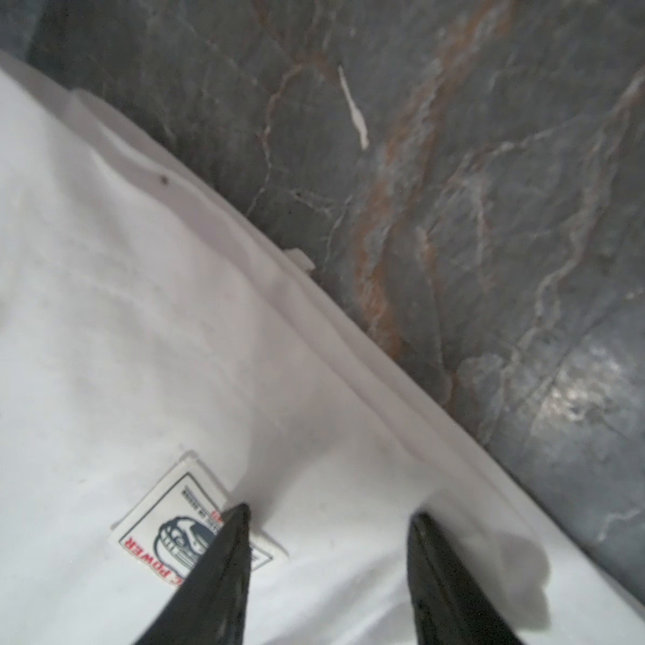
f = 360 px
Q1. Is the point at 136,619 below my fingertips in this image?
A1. yes

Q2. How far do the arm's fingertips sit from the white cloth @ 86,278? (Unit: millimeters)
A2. 85 mm

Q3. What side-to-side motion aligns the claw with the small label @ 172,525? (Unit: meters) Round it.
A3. 0.05 m left

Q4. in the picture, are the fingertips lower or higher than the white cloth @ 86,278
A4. lower

